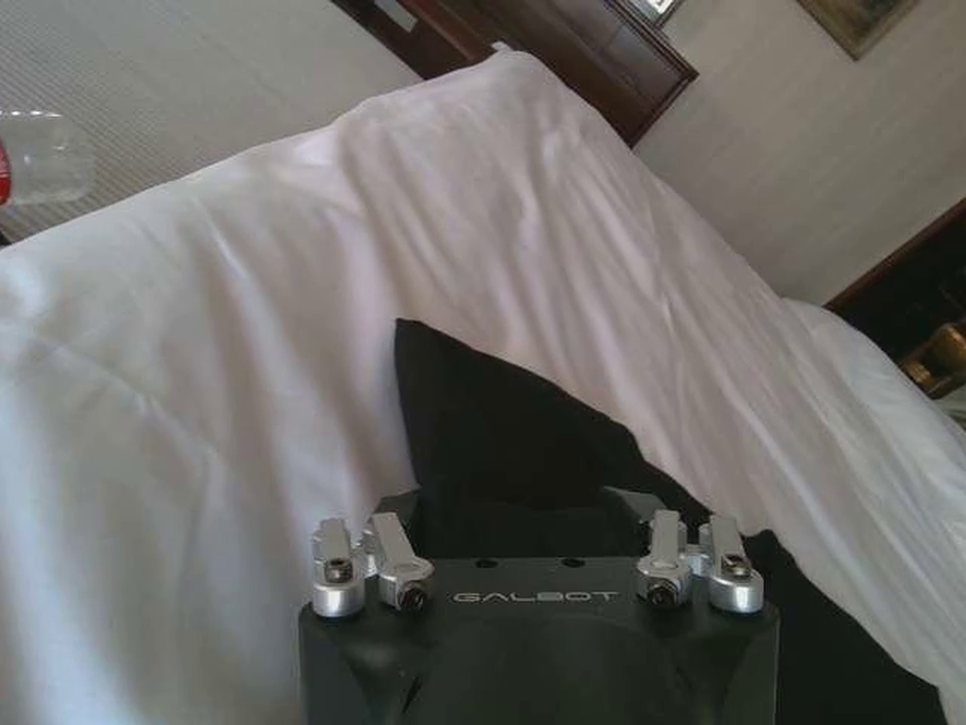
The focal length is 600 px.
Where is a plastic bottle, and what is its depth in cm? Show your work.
Position in the image: (46, 151)
Endpoints: (46, 112), (46, 201)
Span in the image = 201 - 112 = 89 px
Real span ~ 6.4 cm
Distance = focal length * real span / span in the image = 600 * 6.4 / 89 = 43.1 cm
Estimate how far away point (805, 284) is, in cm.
350.6
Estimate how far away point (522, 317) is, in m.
0.448
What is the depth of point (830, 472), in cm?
73.2
